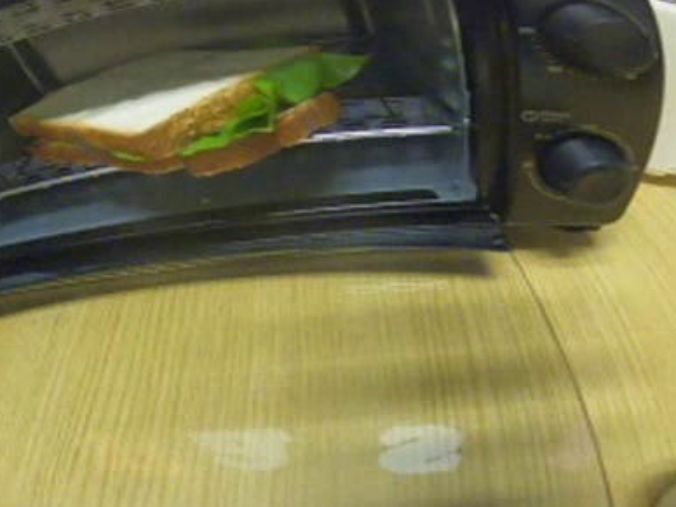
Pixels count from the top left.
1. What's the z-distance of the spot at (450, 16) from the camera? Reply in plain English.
Somewhere near 19.4 cm.
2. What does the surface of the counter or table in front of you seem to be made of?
It looks like wood or a wood-grain laminate.
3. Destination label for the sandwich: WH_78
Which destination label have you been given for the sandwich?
WH_78
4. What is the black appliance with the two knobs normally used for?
It is normally used for toasting, heating or baking food.
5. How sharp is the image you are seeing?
Somewhat blurry and soft.
